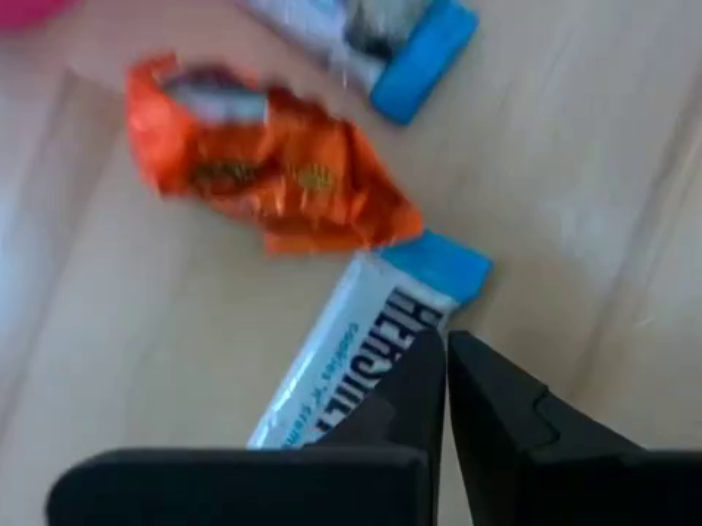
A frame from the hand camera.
longest dimension the orange-wrapped candy
1) 71 mm
2) 336 mm
3) 154 mm
=> 1) 71 mm
the orange-wrapped candy, width
1) 60 mm
2) 119 mm
3) 30 mm
4) 15 mm
=> 3) 30 mm
